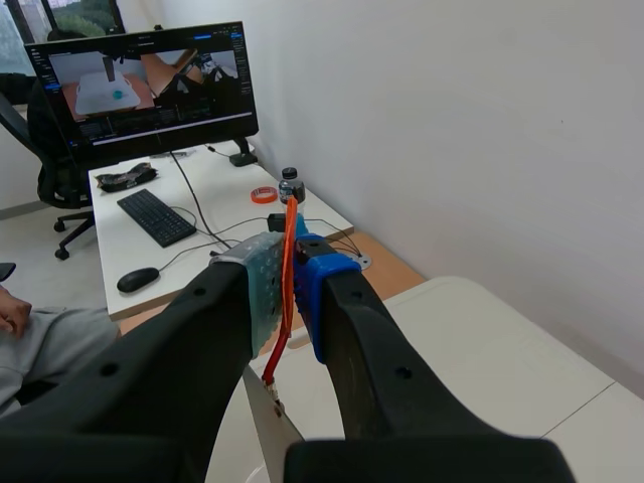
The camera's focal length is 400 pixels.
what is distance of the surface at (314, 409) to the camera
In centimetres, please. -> Estimated at 47.3 cm.
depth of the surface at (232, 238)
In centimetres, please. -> Looks like 118.5 cm.
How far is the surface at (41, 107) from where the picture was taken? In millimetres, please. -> Maybe 2158 mm.
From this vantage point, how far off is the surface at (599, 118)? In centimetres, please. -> Looks like 51.6 cm.
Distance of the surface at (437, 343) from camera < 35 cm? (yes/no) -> no
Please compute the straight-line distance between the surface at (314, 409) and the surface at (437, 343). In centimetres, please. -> I'd say 19.3 cm.
